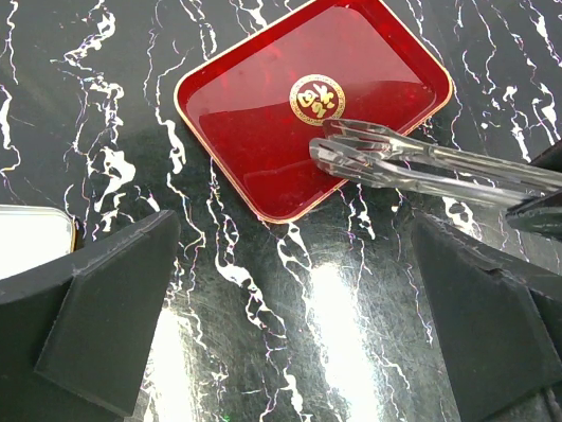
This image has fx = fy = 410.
Input: how far in front of the tool tip is the red tray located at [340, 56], along the approach
Output: approximately 11 inches
Input: Is the red tray further left than the gripper is? Yes or no?
Output: no
